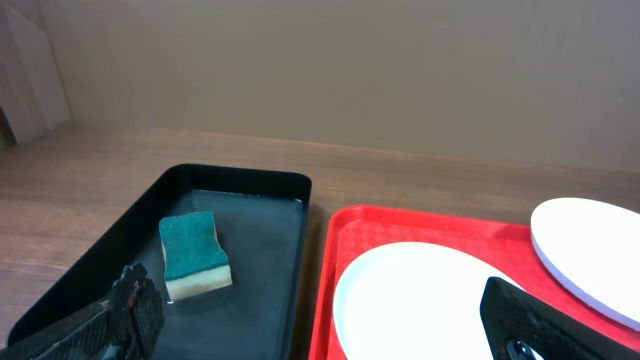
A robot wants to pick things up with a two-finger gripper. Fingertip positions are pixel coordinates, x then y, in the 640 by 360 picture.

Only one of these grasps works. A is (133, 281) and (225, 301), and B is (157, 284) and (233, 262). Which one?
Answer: B

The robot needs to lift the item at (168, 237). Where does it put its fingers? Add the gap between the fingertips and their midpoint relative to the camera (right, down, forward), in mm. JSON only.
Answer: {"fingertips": [[155, 269], [229, 250]], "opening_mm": 71, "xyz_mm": [-127, 78, 322]}

